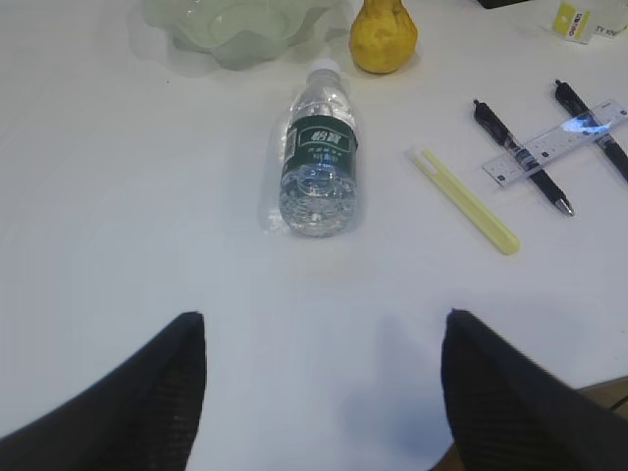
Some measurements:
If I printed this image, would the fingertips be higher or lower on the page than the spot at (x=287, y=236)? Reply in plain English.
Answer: The fingertips are lower in the image.
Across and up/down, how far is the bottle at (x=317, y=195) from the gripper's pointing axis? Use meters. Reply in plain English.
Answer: It's 0.001 m left and 0.037 m down in the gripper's frame.
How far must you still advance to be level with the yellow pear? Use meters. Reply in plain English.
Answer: 0.398 m in the pointing direction.
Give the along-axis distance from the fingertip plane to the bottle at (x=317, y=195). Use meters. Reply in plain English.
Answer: Around 0.234 m forward.
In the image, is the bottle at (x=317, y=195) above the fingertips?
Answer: Yes.
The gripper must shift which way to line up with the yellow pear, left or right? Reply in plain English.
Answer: From what I can see, right.
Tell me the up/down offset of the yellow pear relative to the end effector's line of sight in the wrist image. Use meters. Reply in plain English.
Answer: Approximately 0.072 m up.
